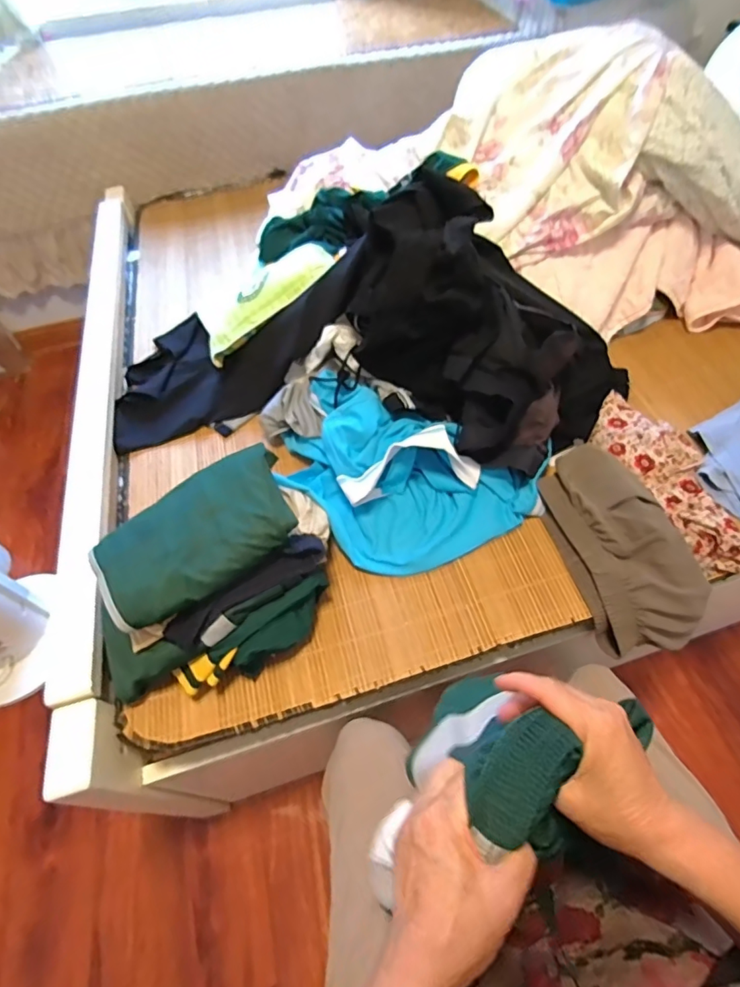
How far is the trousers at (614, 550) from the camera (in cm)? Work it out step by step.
Edges: (577, 445), (670, 649)
True size ≈ 34.2 cm
Size in pixels = √((670 - 577)² + (649 - 445)²) = 224 px
Focal length ≈ 500 px
Distance from the camera = focal length · true size / size in pixels = 500 · 34.2 / 224 = 76.3 cm
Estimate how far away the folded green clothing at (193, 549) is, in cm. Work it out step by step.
Edges: (104, 604), (276, 483)
True size ≈ 26.8 cm
Size in pixels = √((276 - 104)² + (604 - 483)²) = 210 px
Distance from the camera = focal length · true size / size in pixels = 500 · 26.8 / 210 = 63.8 cm
